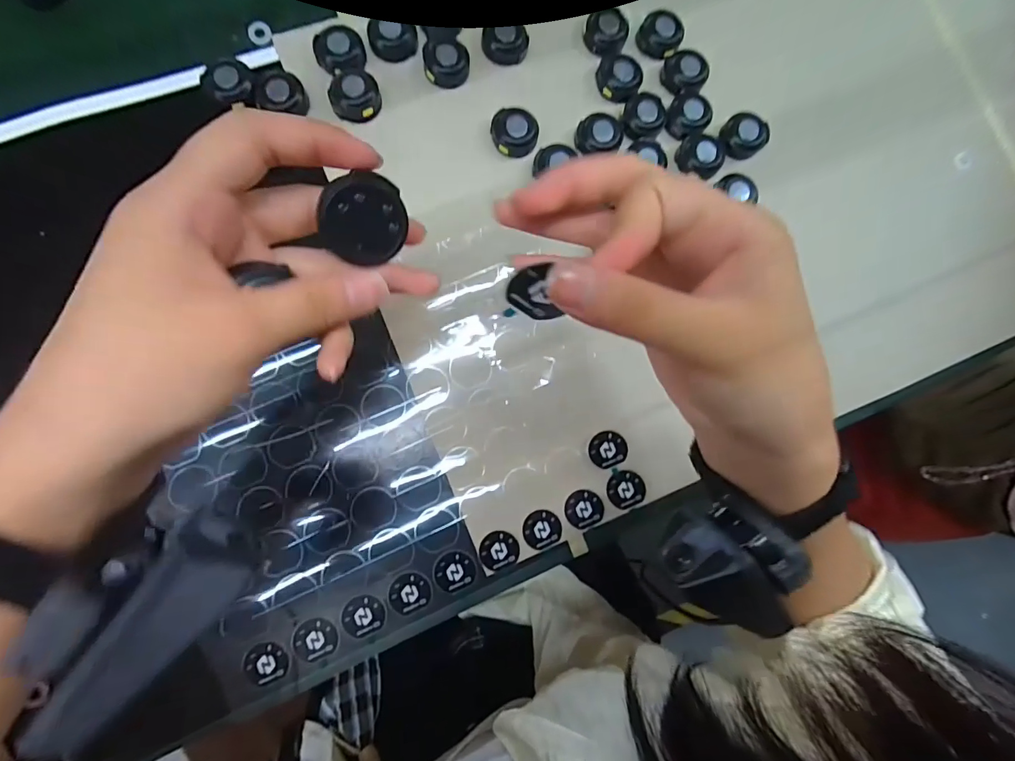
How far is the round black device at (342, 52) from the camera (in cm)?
28.0
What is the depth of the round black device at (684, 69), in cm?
30.5
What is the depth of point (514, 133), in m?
0.282
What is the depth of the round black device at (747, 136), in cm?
30.4
